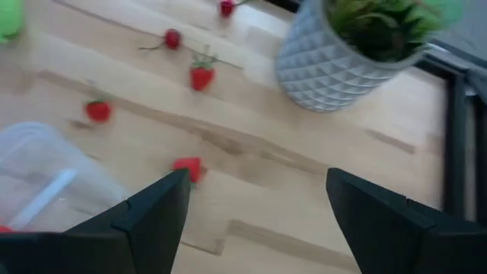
- Split the photo with one vertical cut so the red toy strawberry at (202,71) and the white-potted plant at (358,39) land in different parts: is the red toy strawberry at (202,71) in the left or right part?
= left
- With x growing to the right, is centre_x minus the white-potted plant's x less than zero?
= yes
